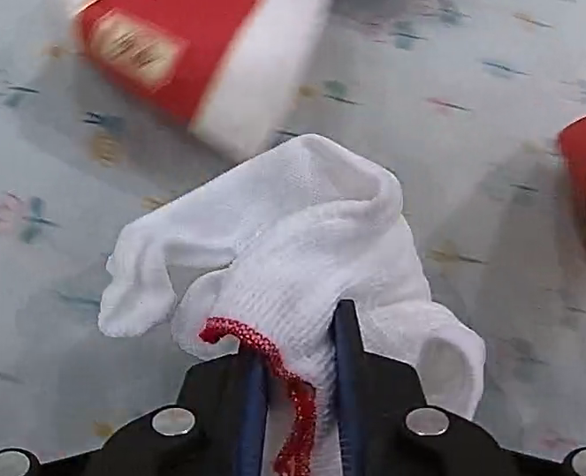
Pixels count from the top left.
The spot at <117, 108> is at a depth of 18.2 cm.
The actual distance between the spot at <72, 166> and the spot at <232, 240> is close to 8.2 cm.
Measured from the camera, the spot at <165, 16> is 15.6 cm away.
The 3D distance between the spot at <114, 19> and the spot at <64, 362> comes to 10.6 cm.
Along the optical axis, the spot at <79, 72> is offset behind the spot at <114, 19> by 3.1 cm.
